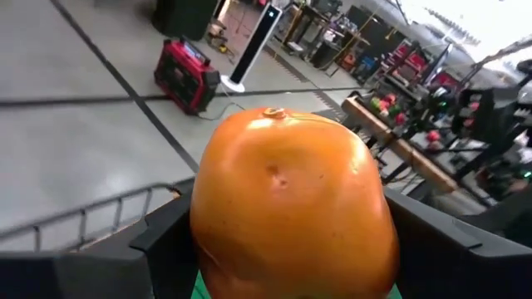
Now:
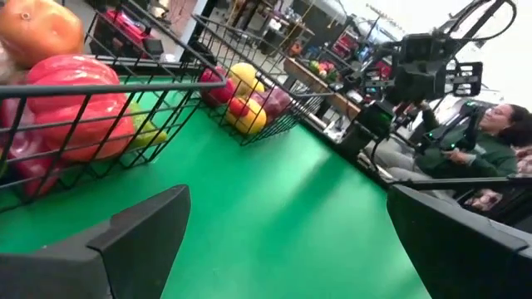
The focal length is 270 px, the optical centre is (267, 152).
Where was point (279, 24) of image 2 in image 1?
[334, 35]
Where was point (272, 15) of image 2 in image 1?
[327, 27]
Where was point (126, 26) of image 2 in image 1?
[188, 58]
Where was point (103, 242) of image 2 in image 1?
on the gripper
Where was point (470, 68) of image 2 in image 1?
out of view
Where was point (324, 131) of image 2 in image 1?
hidden
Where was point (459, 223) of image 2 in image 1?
on the gripper
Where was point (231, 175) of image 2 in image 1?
out of view
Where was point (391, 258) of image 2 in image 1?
out of view
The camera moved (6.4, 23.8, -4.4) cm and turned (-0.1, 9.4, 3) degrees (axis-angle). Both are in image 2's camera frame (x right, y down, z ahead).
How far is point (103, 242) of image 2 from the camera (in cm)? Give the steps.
Same point in image 1: it moves with the camera, so can't triangulate
Estimated depth: about 6.2 cm
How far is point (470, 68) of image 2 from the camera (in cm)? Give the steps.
Same point in image 1: out of view, so can't triangulate
Estimated depth: about 44.4 cm
